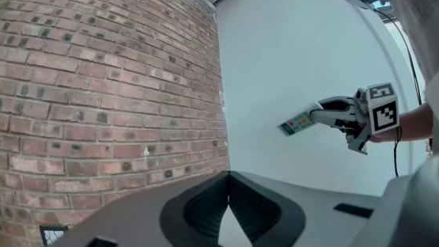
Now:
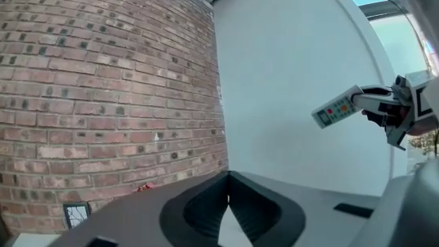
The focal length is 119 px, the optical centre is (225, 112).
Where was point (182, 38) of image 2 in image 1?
[181, 36]
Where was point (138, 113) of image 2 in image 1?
[125, 121]
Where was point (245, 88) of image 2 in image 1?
[252, 94]
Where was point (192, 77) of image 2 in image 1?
[192, 79]
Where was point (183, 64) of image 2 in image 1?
[182, 64]
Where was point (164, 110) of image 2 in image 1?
[157, 118]
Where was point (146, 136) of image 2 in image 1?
[134, 150]
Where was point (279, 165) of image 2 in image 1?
[291, 182]
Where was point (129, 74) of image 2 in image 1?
[116, 72]
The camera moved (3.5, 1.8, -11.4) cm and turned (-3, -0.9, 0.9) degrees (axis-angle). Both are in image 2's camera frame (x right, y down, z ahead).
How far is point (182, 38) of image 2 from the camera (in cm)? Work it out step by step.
Same point in image 1: (181, 36)
Lens distortion: too large to triangulate
Estimated depth ≈ 78.3 cm
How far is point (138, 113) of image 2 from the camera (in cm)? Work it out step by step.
Same point in image 1: (125, 121)
Lens distortion: too large to triangulate
Estimated depth ≈ 50.6 cm
